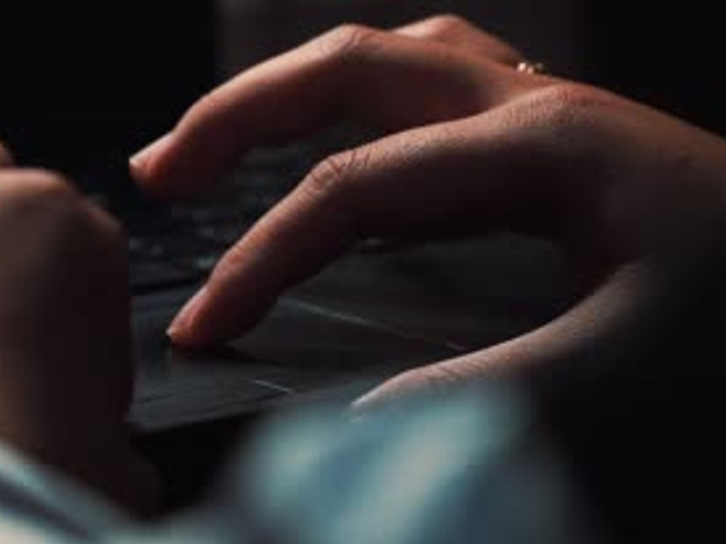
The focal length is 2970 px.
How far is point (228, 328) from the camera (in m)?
0.533
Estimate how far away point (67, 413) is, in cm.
42.1
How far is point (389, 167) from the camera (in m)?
0.535
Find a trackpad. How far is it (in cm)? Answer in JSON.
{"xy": [262, 363], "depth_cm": 52.6}
